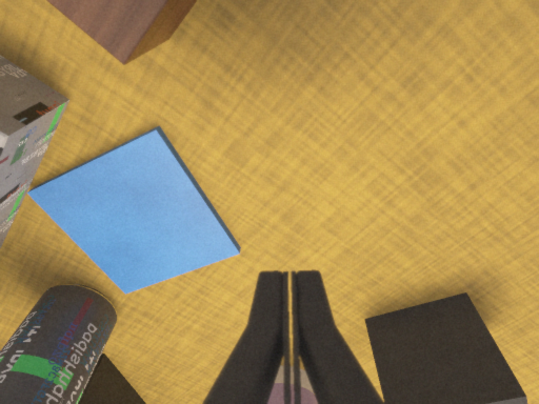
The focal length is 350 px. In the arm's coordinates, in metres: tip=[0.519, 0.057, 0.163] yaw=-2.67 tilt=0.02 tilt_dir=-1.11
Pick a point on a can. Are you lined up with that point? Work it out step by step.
Can: pixel (56, 346)
Going straight down, the gripper lands at: (286, 146)
Gap right in the picture ≈ -0.135 m
Gap up in the picture ≈ -0.097 m
Picture right, in the arm's axes = (cos(yaw), sin(yaw)) = (cos(-2.67), sin(-2.67)) = (-0.891, -0.454)
Picture up, in the arm's axes = (-sin(yaw), cos(yaw)) = (0.454, -0.891)
Move = gap right × picture right + gap up × picture up = -0.135 × (-0.891, -0.454) + (-0.097) × (0.454, -0.891) = (0.076, 0.148) m
Goal = tip + move = (0.519, 0.057) + (0.076, 0.148) = (0.595, 0.205) m
Length of the move = √(0.076² + 0.148²) = 0.166 m
Lined up (within 0.02 m)? 0.166 ≥ 0.02, so no
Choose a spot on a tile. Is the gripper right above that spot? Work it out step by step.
Tile: pixel (138, 213)
Going straight down, the gripper lands at: (286, 146)
Gap right in the picture ≈ -0.086 m
Gap up in the picture ≈ -0.035 m
Picture right, in the arm's axes = (cos(yaw), sin(yaw)) = (cos(-2.67), sin(-2.67)) = (-0.891, -0.454)
Picture up, in the arm's axes = (-sin(yaw), cos(yaw)) = (0.454, -0.891)
Move = gap right × picture right + gap up × picture up = -0.086 × (-0.891, -0.454) + (-0.035) × (0.454, -0.891) = (0.061, 0.070) m
Goal = tip + move = (0.519, 0.057) + (0.061, 0.070) = (0.580, 0.127) m
Length of the move = √(0.061² + 0.070²) = 0.093 m
Lined up (within 0.02 m)? 0.093 ≥ 0.02, so no
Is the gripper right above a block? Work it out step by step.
Block: pixel (440, 356)
Going straight down, the gripper lands at: (286, 146)
Gap right in the picture ≈ 0.088 m
Gap up in the picture ≈ -0.121 m
Picture right, in the arm's axes = (cos(yaw), sin(yaw)) = (cos(-2.67), sin(-2.67)) = (-0.891, -0.454)
Picture up, in the arm's axes = (-sin(yaw), cos(yaw)) = (0.454, -0.891)
Move = gap right × picture right + gap up × picture up = 0.088 × (-0.891, -0.454) + (-0.121) × (0.454, -0.891) = (-0.133, 0.068) m
Goal = tip + move = (0.519, 0.057) + (-0.133, 0.068) = (0.386, 0.125) m
Length of the move = √((-0.133)² + 0.068²) = 0.149 m
Lined up (within 0.02 m)? 0.149 ≥ 0.02, so no
